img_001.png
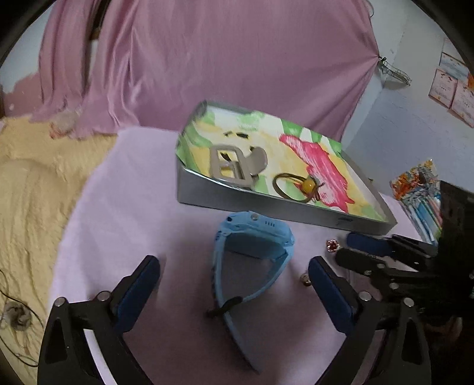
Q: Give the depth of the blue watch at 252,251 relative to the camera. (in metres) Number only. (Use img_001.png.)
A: 0.136
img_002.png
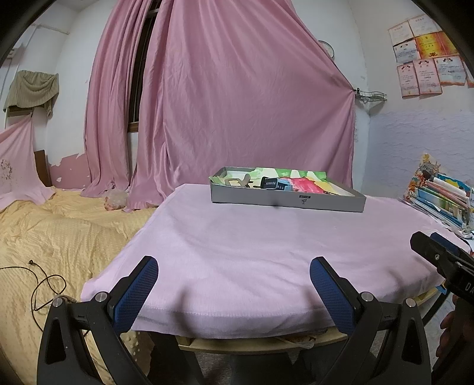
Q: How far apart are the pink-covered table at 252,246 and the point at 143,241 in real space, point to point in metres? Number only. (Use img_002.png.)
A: 0.136
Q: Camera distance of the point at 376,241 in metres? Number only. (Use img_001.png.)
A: 0.149
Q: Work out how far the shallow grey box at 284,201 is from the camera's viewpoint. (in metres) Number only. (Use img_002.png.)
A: 0.340
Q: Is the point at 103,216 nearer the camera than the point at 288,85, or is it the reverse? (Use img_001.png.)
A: point at 103,216
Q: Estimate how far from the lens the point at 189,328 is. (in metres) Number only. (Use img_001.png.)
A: 0.093
